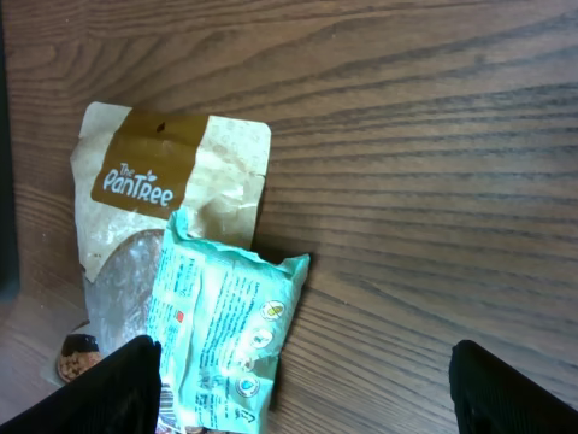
Prompt: What's the planar correction from the current tool axis to the tan snack pouch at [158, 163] in cm?
Response: 9.4 cm left; 0.4 cm up

Prompt: quick check: the packet at [225, 294] left or right of the tool tip
Response: left

Prompt: The tan snack pouch: still ahead of the fingertips after they advance 31 cm in the direction they face? Yes or no?
Response: no

